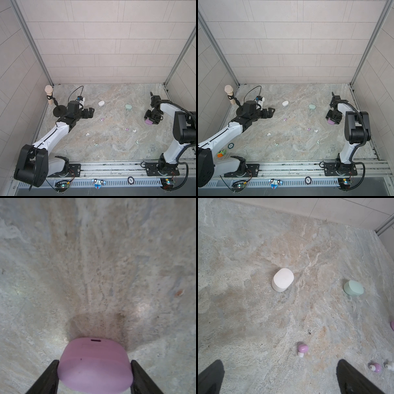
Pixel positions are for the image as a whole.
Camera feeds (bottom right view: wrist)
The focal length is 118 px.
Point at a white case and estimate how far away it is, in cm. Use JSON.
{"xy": [282, 279], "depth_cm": 26.1}
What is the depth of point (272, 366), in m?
0.211
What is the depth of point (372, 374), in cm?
28.1
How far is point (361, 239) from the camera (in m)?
0.522
